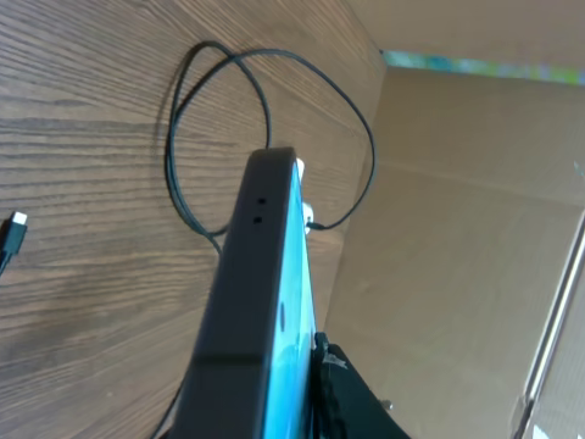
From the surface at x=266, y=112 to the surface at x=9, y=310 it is 13.3 in.
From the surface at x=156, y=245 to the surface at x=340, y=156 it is 18.2 in.
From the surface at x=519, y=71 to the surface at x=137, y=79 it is 28.9 in.
